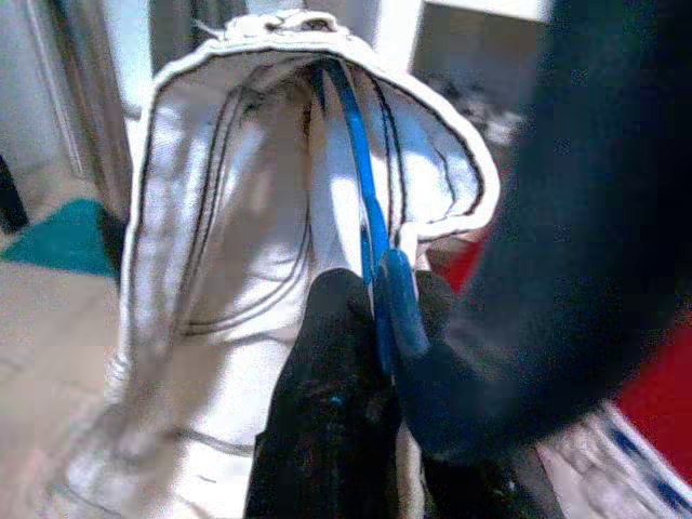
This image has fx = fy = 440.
Q1. Find the depth of point (574, 254). Give it in millimeters.
A1. Somewhere near 54 mm.

Q2. How far off is point (483, 335) from whoever took this picture (millimeters)?
A2. I'd say 68 mm.

Q3. Does the camera see point (358, 341) from a shorter distance than point (362, 167)? (yes/no)
A3. Yes

